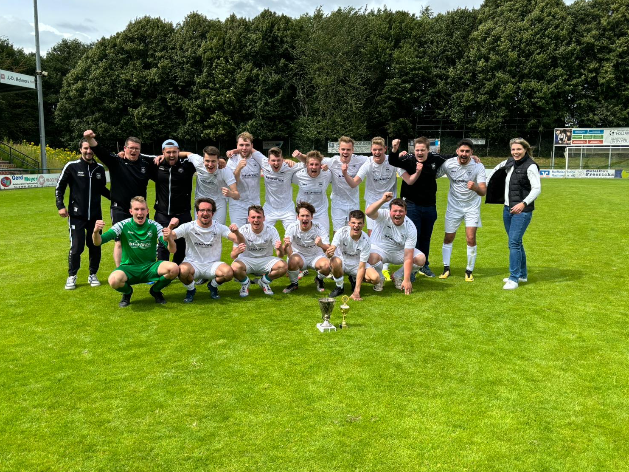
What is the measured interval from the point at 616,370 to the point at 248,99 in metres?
39.4

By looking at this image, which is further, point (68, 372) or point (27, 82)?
point (27, 82)

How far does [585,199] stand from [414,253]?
46.8 ft

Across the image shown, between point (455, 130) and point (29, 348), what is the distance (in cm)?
4268

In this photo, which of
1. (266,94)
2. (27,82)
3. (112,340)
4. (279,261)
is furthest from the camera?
(266,94)

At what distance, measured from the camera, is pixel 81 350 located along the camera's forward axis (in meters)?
4.50

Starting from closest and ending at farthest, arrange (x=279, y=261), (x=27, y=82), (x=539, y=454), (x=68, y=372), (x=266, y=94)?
(x=539, y=454) → (x=68, y=372) → (x=279, y=261) → (x=27, y=82) → (x=266, y=94)

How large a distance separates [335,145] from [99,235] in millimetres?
36640

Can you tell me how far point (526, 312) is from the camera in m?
5.70

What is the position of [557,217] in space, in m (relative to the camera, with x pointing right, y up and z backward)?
(6.84, 0.53, -13.74)

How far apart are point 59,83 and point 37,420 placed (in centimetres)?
5316

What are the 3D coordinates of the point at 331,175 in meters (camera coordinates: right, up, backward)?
(0.27, 0.97, -7.72)

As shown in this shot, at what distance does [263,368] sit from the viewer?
4.11 m

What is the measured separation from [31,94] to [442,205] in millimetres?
43059

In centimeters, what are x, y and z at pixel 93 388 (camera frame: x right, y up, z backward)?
(-174, -120, -376)

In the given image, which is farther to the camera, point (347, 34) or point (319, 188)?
point (347, 34)

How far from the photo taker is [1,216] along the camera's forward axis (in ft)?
46.4

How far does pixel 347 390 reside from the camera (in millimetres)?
3736

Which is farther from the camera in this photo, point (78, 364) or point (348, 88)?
point (348, 88)

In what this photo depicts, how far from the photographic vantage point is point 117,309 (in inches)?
228

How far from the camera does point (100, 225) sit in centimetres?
581

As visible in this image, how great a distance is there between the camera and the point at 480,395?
3677 mm

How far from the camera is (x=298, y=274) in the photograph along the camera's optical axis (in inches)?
265
